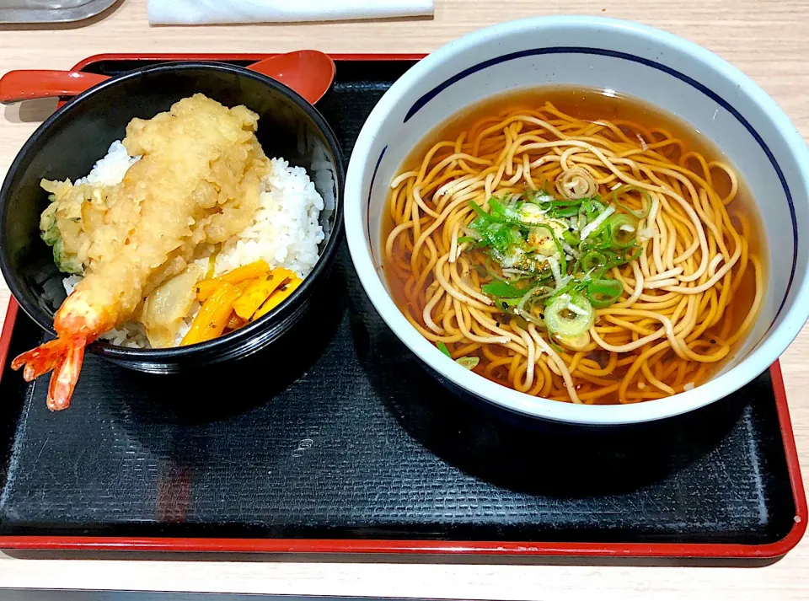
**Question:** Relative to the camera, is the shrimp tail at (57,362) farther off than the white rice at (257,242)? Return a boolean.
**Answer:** False

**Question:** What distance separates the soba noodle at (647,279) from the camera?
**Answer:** 42.7 centimeters

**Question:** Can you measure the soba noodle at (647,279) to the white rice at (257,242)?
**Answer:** 18.4 centimeters

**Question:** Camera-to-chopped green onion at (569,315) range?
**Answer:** 41.4 centimeters

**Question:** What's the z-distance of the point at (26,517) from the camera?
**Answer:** 41.4 centimeters

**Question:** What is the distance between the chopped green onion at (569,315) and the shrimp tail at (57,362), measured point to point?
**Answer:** 21.6 centimeters

